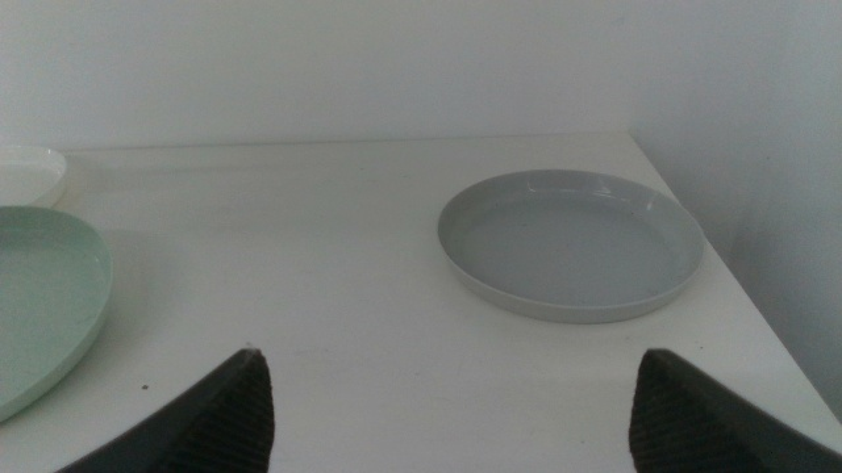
If you want to line up with the mint green bowl at pixel x=40, y=309, is it a left or a right move?
Answer:
left
how far the grey bowl at pixel x=569, y=243 from gripper fingers
Answer:
33.8 cm
How much more forward travel do the fingers need to be level with the mint green bowl at pixel x=40, y=309?
Answer:
24.6 cm
